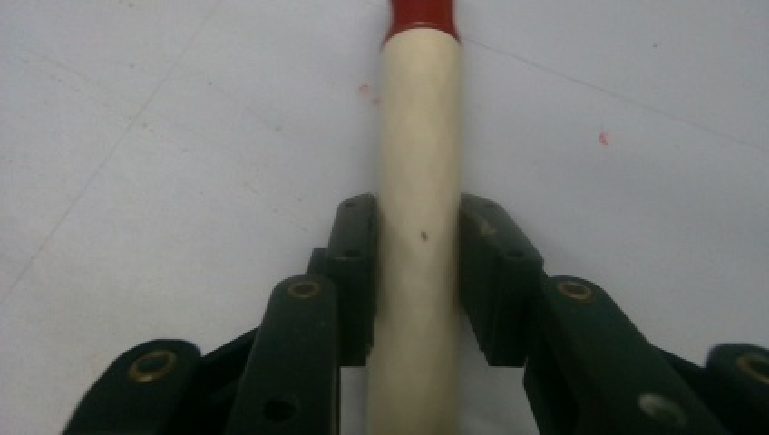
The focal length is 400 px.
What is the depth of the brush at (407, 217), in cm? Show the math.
Physical span: about 1.8 cm
Opposite edges: (380, 217), (456, 218)
Apparent span = sqrt((456 - 380)^2 + (218 - 217)^2) = 76 px
Depth = focal length * physical span / apparent span = 400 * 1.8 / 76 = 9.5 cm
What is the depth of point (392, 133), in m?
0.095
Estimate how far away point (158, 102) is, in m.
0.124
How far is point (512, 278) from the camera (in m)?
0.074
